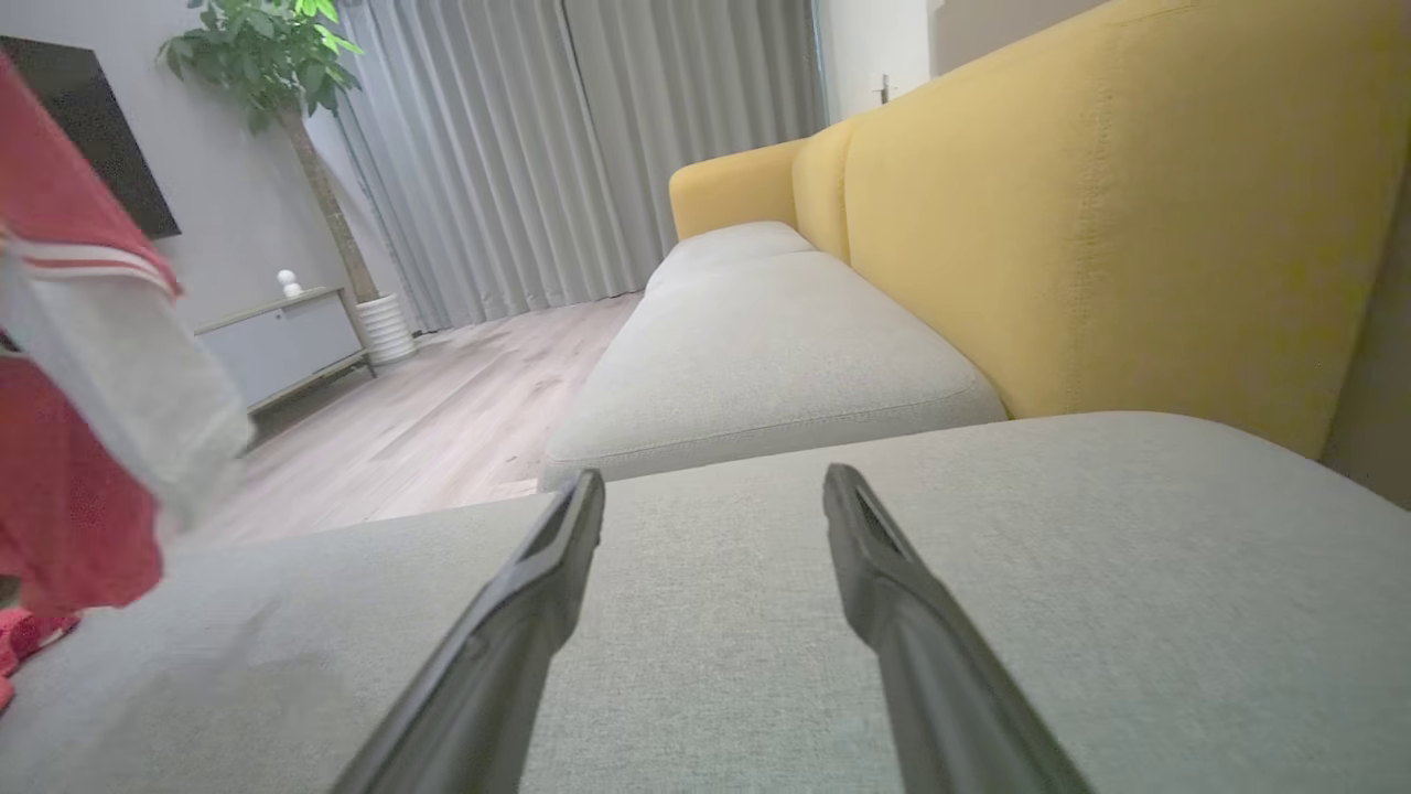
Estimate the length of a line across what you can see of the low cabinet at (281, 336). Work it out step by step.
Physical span ≈ 36.3 cm
Edge pixels: (267, 306), (304, 386)
Span in the image = √((304 - 267)² + (386 - 306)²) = 88 px
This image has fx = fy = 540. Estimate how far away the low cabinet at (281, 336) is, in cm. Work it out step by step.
Depth = focal length × physical span / span in the image = 540 × 36.3 / 88 = 222.8 cm
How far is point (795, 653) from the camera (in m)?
0.253
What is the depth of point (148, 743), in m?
0.281
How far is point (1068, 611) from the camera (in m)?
0.248
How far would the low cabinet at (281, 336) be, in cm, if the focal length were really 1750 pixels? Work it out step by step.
Depth = focal length × physical span / span in the image = 1750 × 36.3 / 88 = 721.9 cm
